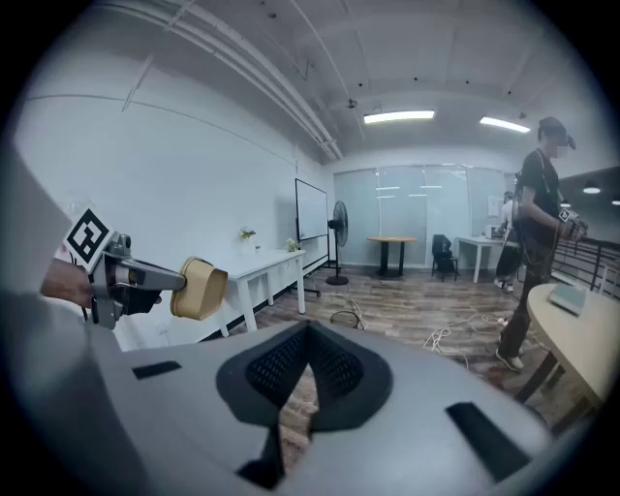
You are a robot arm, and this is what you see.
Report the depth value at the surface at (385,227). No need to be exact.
The camera is 3.3 m from the surface at (385,227).

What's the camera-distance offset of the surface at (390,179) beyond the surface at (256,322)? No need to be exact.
It's 1.5 m deeper.

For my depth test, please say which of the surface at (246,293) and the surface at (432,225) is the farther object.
Probably the surface at (432,225).

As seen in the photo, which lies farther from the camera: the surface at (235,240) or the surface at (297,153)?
The surface at (297,153), I'd say.

